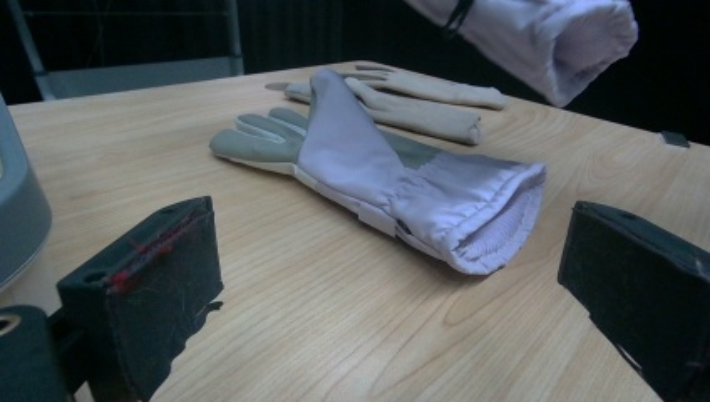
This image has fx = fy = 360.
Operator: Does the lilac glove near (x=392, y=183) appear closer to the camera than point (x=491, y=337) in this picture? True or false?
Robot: false
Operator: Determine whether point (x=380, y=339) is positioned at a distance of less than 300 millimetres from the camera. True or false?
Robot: true
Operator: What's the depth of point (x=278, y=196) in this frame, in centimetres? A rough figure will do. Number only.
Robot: 26
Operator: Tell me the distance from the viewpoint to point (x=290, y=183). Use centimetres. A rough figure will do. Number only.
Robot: 27
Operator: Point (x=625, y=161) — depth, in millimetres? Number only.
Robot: 346
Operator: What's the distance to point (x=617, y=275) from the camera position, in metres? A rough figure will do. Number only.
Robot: 0.08
